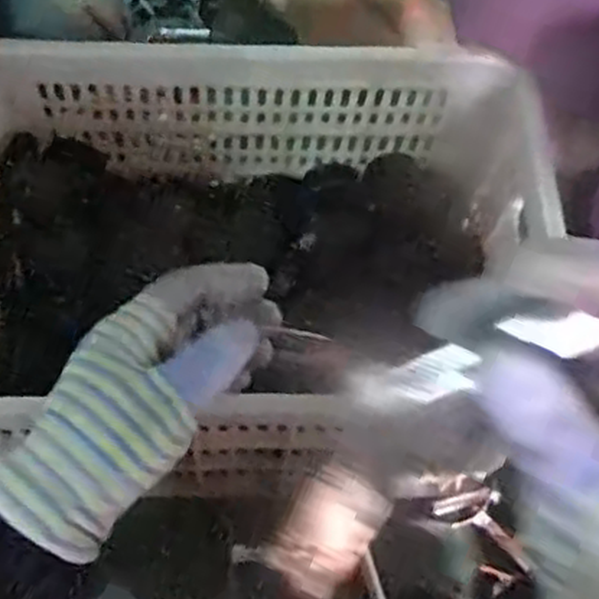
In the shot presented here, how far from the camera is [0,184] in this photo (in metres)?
0.825

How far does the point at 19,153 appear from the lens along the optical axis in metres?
0.822

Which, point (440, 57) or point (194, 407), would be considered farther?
point (440, 57)

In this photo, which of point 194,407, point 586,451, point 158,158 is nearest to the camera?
point 586,451

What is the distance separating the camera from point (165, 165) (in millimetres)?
909

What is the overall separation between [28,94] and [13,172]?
0.083m

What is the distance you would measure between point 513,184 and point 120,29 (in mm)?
507

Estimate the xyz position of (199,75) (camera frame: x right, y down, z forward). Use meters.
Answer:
(-0.097, -0.217, 0.803)

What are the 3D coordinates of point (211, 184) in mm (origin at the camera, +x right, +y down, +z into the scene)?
(-100, -131, 945)

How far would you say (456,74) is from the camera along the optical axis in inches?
31.52

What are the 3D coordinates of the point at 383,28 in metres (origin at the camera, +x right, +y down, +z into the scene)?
(0.115, -0.376, 1.156)

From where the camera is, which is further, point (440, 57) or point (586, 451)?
point (440, 57)

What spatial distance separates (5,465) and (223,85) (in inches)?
21.01

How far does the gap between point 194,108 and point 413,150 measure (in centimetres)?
24.8

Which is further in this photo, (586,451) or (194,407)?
(194,407)

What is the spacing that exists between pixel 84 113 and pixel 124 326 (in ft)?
1.684

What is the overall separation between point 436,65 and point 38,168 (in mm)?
409

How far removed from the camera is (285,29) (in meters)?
1.197

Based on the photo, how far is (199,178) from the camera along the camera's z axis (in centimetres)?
93.7

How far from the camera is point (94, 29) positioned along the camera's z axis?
97.6 centimetres

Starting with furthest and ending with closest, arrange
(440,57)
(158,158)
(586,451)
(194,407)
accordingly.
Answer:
(158,158)
(440,57)
(194,407)
(586,451)

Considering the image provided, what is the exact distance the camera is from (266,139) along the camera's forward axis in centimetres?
88.6

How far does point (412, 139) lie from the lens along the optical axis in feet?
2.965
